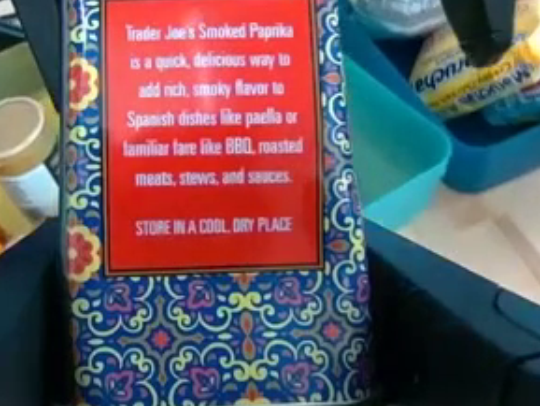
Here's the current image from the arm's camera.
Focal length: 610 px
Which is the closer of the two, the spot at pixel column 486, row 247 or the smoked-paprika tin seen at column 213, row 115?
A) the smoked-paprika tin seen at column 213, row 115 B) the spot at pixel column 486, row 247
A

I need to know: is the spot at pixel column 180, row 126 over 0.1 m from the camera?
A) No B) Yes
A

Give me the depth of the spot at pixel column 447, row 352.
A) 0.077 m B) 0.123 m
A

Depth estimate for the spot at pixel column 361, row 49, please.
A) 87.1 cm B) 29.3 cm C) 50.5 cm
C

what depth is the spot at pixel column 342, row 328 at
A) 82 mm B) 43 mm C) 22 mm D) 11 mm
A

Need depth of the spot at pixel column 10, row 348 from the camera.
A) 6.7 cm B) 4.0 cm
A

